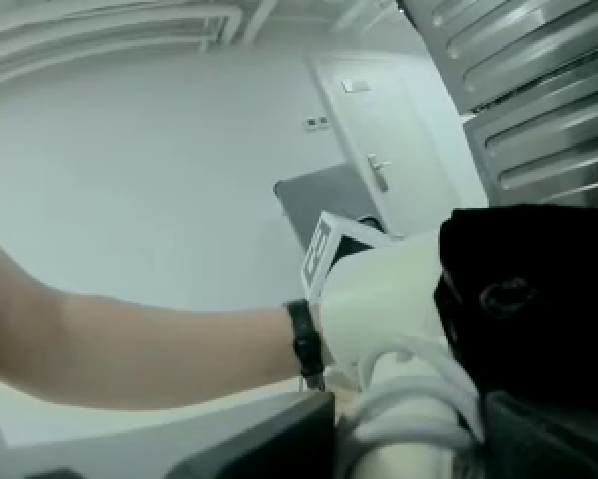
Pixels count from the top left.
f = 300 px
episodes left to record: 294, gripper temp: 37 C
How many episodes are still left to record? There are 294 episodes left to record.
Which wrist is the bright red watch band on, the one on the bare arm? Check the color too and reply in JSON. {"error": "band is not red", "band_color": "black", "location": "wrist of the bare arm"}
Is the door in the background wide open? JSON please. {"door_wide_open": false}
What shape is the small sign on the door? Rectangular
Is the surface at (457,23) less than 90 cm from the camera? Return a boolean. true
